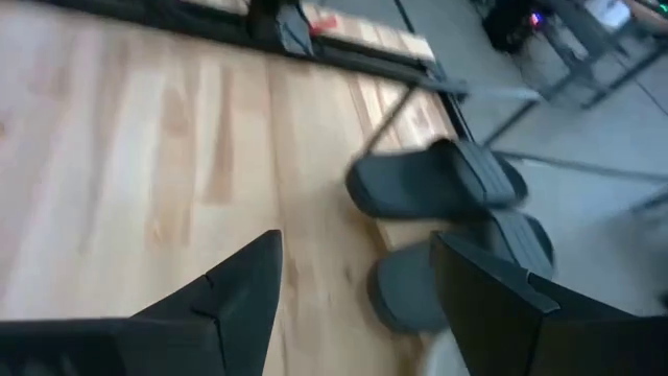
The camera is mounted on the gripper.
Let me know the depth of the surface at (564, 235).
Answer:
80.2 inches
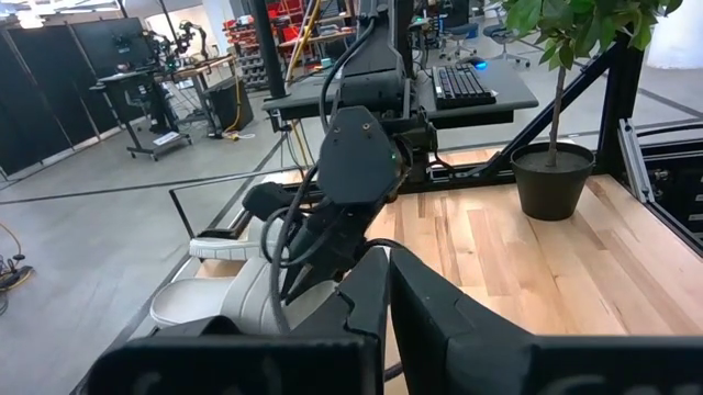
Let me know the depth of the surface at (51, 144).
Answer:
173.8 inches
